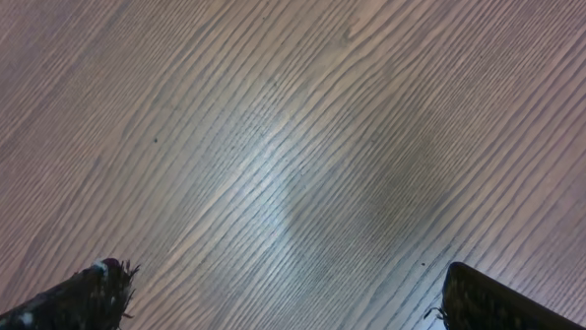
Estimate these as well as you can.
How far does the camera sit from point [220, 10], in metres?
approx. 0.321 metres
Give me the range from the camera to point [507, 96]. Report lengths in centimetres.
approx. 29.2 centimetres
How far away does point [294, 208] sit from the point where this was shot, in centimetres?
approx. 30.4 centimetres
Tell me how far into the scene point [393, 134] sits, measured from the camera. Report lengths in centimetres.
approx. 30.0 centimetres
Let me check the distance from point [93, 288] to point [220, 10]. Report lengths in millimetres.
approx. 309 millimetres
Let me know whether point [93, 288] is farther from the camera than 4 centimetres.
yep
